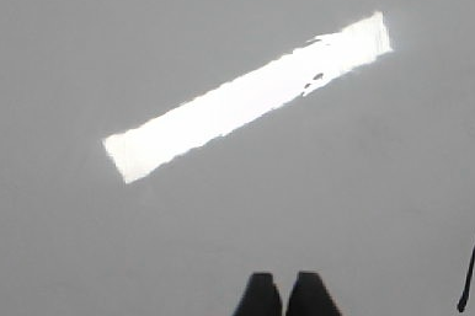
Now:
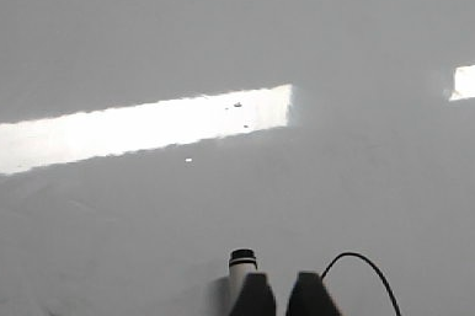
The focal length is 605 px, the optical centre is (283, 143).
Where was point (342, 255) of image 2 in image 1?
out of view
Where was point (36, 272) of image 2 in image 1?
out of view
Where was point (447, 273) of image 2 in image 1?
out of view
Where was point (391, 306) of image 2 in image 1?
out of view
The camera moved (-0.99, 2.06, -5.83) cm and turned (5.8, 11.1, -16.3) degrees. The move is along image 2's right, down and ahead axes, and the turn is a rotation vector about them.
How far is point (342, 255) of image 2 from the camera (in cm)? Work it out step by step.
Same point in image 1: out of view, so can't triangulate
Depth ≈ 36.6 cm
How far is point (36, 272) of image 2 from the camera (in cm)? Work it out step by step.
Same point in image 1: out of view, so can't triangulate
Depth ≈ 29.2 cm
